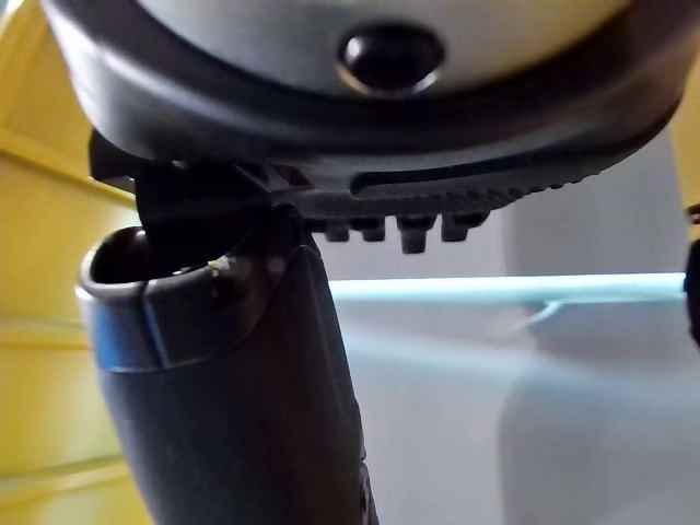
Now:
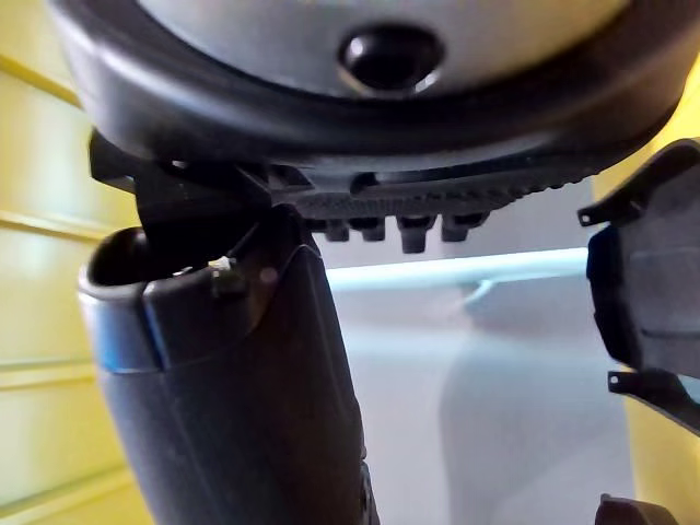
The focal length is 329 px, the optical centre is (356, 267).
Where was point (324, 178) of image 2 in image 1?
on the gripper
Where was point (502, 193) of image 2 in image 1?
on the gripper
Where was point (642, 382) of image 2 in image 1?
out of view
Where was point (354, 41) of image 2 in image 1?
on the gripper
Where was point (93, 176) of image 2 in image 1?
on the gripper
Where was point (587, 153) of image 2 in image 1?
on the gripper
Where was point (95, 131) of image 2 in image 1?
on the gripper
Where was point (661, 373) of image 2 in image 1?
out of view
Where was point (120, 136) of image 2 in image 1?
on the gripper
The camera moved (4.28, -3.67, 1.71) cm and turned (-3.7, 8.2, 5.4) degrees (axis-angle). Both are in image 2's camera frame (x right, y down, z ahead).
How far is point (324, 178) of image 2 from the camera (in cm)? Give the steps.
Same point in image 1: it moves with the camera, so can't triangulate
Depth by eye ~ 7.1 cm
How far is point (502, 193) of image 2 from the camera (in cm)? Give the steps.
Same point in image 1: it moves with the camera, so can't triangulate
Depth by eye ~ 8.0 cm
